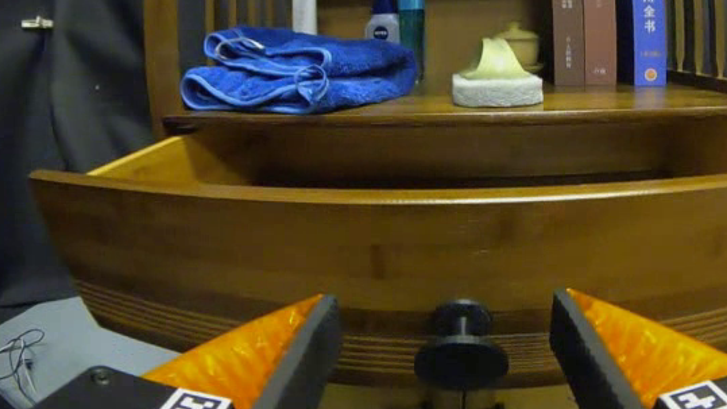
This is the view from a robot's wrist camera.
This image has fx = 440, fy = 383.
Please report the distance between the lens and the surface at 526,58.
480 mm
Which would the camera see as farther away: the surface at 428,361 or the surface at 186,386?
the surface at 428,361
What depth does the camera see the surface at 546,281 at?
175 mm
In this picture, how far from the camera is the surface at 671,192?
147 mm
